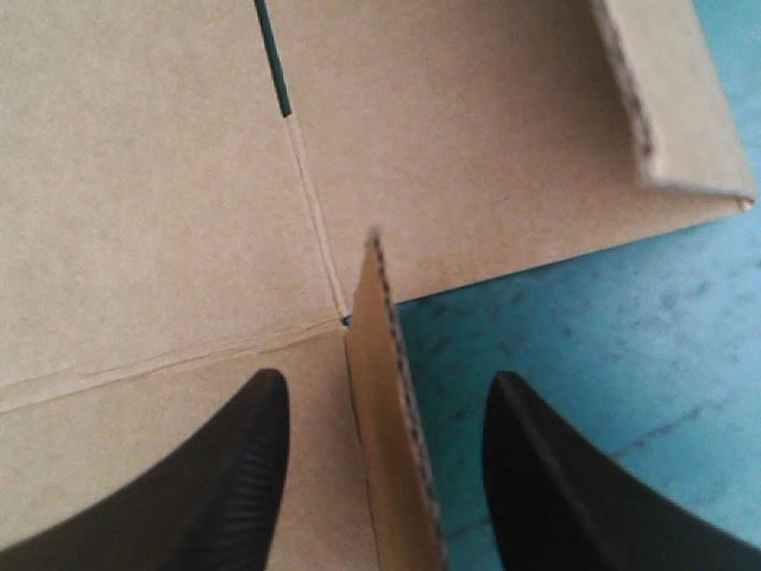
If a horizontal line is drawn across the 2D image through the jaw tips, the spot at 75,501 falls below it.
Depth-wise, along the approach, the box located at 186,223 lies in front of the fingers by 2.8 inches.
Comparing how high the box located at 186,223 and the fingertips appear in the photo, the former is higher.
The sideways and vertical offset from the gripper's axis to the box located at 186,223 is 2.4 inches left and 0.7 inches up.
